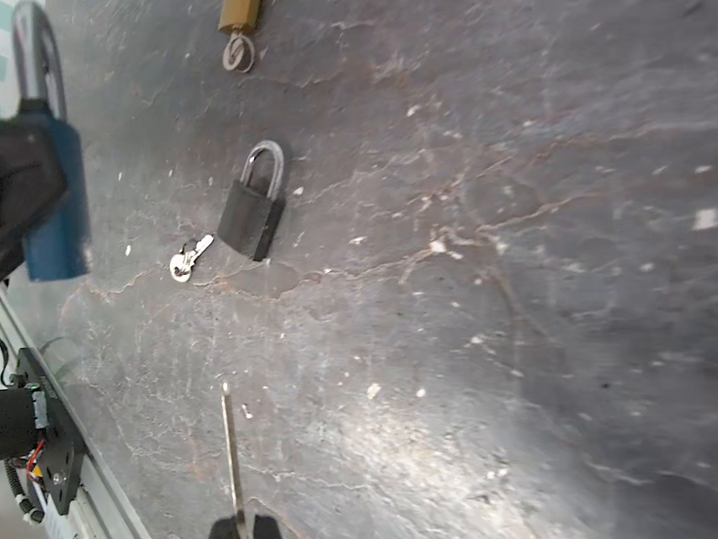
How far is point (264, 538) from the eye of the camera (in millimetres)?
79

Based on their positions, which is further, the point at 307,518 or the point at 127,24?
the point at 127,24

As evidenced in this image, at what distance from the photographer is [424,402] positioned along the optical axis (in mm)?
162

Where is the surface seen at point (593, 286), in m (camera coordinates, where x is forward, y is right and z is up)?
(0.139, 0.060, -0.005)

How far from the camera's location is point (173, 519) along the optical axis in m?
0.241

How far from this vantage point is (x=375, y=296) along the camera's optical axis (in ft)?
0.582

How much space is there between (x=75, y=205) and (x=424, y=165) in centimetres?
11.8

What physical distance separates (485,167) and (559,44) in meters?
0.035

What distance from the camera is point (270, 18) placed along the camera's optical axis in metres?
0.227

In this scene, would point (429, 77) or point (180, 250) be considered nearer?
point (429, 77)

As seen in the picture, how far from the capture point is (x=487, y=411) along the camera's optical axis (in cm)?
15.0

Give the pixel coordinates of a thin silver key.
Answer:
[232, 454]

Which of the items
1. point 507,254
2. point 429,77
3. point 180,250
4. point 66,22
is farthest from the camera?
point 66,22

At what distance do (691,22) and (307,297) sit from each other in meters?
0.136

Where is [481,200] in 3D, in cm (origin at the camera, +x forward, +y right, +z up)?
(15.8, 3.7, 2.0)

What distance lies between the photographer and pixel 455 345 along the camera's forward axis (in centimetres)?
15.8

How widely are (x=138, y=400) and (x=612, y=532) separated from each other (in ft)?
0.853

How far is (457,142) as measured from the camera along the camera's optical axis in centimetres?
16.5
